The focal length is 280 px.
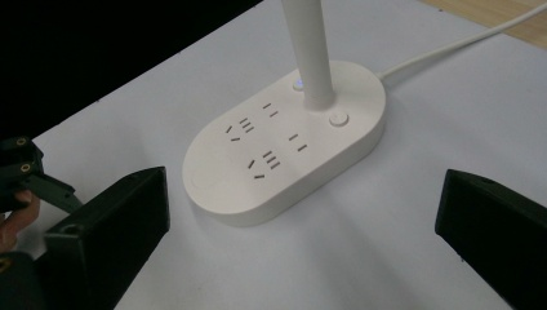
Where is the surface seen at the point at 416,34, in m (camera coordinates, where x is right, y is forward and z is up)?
(0.147, 0.284, 0.124)

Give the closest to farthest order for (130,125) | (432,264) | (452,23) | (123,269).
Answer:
(123,269), (432,264), (452,23), (130,125)

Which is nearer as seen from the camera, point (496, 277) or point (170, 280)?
point (496, 277)

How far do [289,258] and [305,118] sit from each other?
4.22 inches

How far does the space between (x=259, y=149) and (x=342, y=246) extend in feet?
0.305

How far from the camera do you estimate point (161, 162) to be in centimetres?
28.4

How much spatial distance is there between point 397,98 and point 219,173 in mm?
167

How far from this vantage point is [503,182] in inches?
7.31

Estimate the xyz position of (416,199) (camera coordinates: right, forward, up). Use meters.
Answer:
(0.101, 0.196, -0.031)

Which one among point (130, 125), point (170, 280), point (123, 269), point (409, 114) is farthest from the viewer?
point (130, 125)

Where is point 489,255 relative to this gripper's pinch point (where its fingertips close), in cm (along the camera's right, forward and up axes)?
(4.9, -3.9, -1.8)

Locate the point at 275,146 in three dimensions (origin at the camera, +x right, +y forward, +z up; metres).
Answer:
(0.002, 0.217, 0.007)

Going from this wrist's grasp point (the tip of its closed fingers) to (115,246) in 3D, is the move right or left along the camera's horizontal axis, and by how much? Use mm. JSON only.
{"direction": "left", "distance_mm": 47}

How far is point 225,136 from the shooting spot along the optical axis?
0.778 ft

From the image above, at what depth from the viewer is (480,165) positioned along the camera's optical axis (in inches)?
7.70

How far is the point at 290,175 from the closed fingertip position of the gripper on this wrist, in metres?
0.088

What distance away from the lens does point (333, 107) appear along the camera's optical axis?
8.69 inches

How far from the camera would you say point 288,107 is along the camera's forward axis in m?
0.235

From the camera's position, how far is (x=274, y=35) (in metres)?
0.347

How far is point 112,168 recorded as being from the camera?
11.76 inches

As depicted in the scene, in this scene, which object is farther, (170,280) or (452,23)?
(452,23)

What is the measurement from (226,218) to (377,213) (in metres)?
0.109

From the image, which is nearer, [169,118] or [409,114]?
[409,114]

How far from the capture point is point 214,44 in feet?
1.222

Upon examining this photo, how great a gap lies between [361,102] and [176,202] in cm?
18.0

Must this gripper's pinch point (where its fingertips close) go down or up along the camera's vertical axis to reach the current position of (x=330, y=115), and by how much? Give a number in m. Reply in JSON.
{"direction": "up", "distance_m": 0.039}

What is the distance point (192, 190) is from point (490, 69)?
0.876 ft
